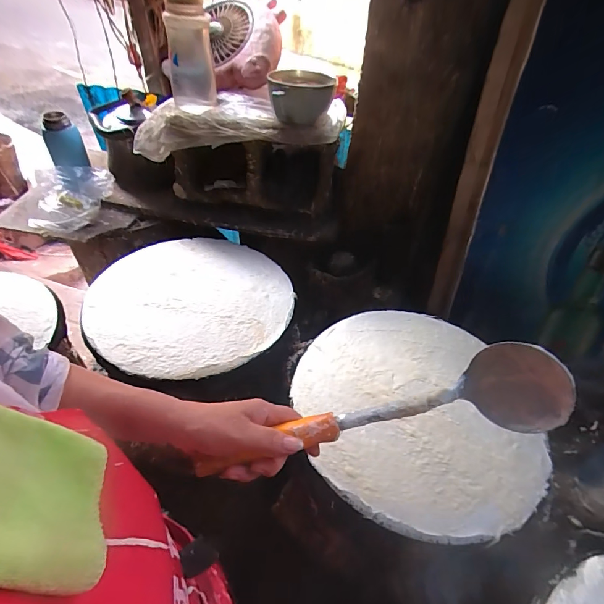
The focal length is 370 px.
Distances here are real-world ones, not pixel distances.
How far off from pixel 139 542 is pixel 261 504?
0.966 metres

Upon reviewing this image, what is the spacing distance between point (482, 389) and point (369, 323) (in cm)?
29.4

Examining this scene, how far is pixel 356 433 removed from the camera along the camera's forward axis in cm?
51.9

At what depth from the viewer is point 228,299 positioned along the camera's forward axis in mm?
687

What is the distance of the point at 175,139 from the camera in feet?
2.516

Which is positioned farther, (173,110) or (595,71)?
(173,110)

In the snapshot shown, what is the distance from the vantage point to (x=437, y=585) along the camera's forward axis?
2.458 feet

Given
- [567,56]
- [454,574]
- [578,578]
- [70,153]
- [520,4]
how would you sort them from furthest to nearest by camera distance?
1. [70,153]
2. [454,574]
3. [520,4]
4. [567,56]
5. [578,578]

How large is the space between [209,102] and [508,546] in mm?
1097

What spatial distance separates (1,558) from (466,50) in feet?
2.805

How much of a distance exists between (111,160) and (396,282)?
0.769 m

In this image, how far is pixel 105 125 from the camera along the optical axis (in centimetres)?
90.5

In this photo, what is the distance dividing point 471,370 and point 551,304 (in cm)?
48.9

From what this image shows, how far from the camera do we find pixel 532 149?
25.17 inches

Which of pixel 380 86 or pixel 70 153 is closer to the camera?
pixel 380 86

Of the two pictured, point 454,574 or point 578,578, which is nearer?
point 578,578

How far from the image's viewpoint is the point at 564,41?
51.4 cm

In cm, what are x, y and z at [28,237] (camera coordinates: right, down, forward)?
(-164.3, -38.7, 220.5)

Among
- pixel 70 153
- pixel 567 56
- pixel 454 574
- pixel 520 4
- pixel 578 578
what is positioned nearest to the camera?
pixel 578 578

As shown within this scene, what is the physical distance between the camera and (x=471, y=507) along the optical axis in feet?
1.519

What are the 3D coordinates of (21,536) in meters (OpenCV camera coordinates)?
(-0.135, 0.113, 0.177)

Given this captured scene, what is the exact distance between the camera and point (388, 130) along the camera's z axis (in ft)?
2.666

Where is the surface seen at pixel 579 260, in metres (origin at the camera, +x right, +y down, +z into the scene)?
(0.534, -0.079, 0.707)
